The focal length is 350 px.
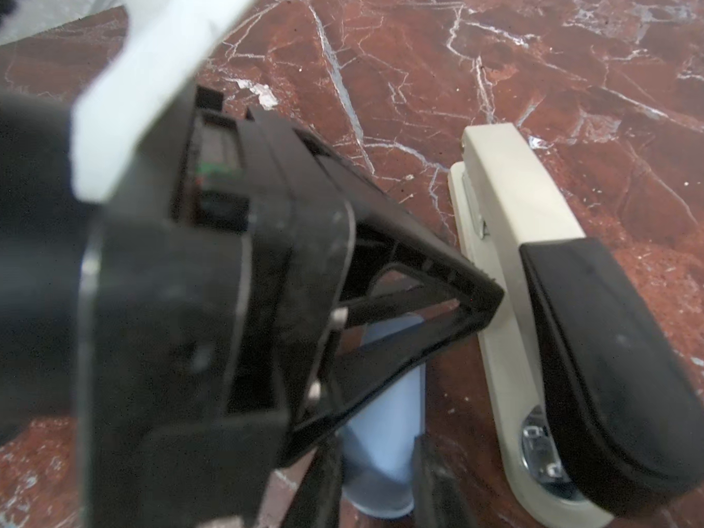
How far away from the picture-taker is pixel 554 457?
11.7 centimetres

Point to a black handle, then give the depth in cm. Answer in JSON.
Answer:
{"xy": [534, 269], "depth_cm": 10.1}

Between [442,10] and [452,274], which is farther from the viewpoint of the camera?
[442,10]

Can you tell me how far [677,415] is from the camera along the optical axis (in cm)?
7.2

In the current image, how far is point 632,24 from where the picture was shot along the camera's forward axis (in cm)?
25.2

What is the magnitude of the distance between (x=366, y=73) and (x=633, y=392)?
0.243 m

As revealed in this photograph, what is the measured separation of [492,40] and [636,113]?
115mm

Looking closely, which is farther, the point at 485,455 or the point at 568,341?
the point at 485,455

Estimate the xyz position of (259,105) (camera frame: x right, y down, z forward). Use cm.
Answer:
(-6.4, -10.4, 24.5)

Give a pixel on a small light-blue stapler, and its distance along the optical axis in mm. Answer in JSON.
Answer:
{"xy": [388, 435], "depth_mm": 107}

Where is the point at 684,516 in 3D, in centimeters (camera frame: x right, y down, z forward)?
(10.9, 7.7, 11.1)

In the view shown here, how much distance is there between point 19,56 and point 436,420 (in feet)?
1.400

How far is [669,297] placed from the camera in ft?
0.478

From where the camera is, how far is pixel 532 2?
0.922ft

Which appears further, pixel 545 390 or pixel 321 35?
pixel 321 35

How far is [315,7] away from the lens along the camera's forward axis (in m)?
0.311

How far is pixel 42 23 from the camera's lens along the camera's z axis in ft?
1.196

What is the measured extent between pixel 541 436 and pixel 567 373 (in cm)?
4.9

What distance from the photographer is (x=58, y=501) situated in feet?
0.448
